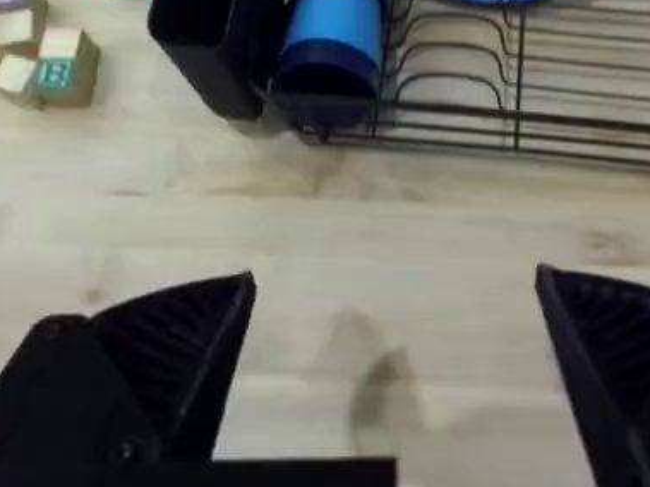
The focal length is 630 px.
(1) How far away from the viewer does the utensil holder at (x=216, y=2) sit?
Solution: 45.8 centimetres or so.
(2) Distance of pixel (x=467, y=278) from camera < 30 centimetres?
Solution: No
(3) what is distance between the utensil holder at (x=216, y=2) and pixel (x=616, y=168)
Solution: 32.4 centimetres or so.
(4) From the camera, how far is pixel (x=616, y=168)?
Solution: The camera is 46.3 centimetres from pixel (x=616, y=168).
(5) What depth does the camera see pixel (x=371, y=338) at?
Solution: Depth: 45.1 centimetres.
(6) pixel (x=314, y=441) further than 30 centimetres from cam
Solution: Yes
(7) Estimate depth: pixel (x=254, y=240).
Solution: About 48.6 centimetres from the camera.
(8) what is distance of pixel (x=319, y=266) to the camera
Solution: The camera is 47.2 centimetres from pixel (x=319, y=266).
